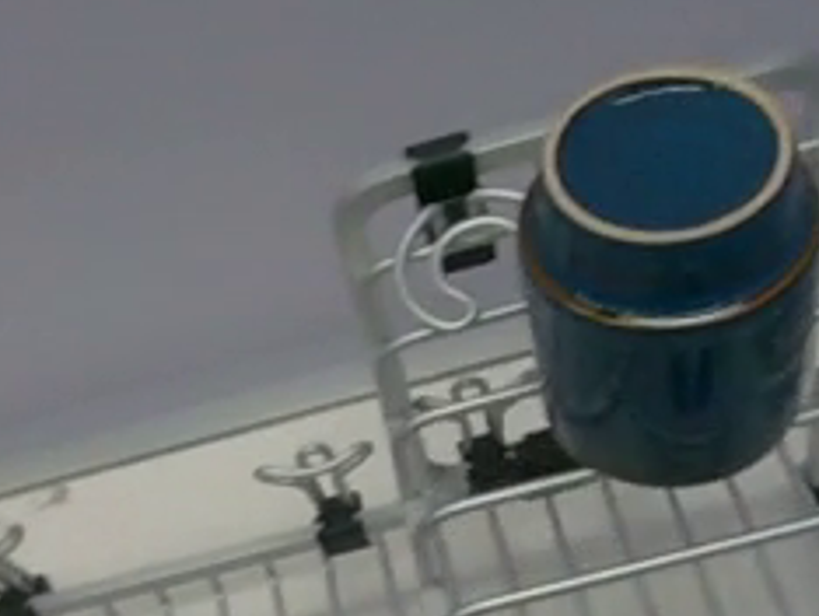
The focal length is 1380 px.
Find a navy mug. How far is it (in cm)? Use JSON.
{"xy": [677, 222], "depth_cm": 27.5}
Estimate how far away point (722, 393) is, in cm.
30.1
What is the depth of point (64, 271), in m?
0.63
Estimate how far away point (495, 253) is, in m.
0.41
